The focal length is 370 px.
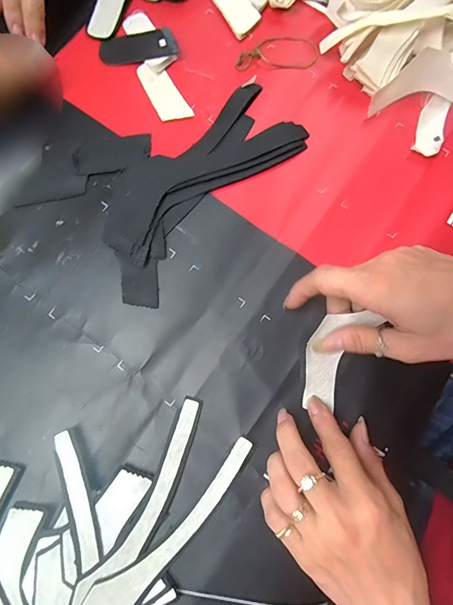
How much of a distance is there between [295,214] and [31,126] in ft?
0.805

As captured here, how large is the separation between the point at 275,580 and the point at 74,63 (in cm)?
46.0

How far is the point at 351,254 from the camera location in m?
0.308

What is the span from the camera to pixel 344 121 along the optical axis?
1.102 feet

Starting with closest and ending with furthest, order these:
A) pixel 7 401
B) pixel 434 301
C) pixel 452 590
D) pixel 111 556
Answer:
pixel 434 301, pixel 111 556, pixel 7 401, pixel 452 590

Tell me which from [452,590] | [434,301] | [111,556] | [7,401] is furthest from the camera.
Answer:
[452,590]

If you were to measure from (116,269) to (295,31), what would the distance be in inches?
11.23

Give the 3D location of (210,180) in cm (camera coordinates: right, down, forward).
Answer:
(-1.4, -10.3, 31.1)

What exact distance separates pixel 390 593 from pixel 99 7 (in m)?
0.518

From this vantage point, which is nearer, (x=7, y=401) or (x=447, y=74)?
(x=7, y=401)

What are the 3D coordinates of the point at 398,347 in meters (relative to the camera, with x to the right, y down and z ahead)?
(0.112, 0.029, 0.238)

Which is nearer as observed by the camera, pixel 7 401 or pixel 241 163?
pixel 7 401

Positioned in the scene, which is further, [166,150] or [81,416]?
[166,150]

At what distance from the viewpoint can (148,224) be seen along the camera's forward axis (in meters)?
0.300

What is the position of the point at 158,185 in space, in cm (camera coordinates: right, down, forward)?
(-5.7, -9.8, 30.9)

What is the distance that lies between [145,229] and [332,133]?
19.0 centimetres

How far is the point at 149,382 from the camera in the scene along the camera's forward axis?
28.6 centimetres

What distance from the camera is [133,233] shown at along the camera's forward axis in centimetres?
29.9

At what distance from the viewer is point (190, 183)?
0.310 meters

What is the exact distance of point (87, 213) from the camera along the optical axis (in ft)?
1.019

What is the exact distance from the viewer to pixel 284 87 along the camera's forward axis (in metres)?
0.337

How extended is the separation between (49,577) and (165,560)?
3.02 inches

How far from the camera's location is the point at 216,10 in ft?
1.162
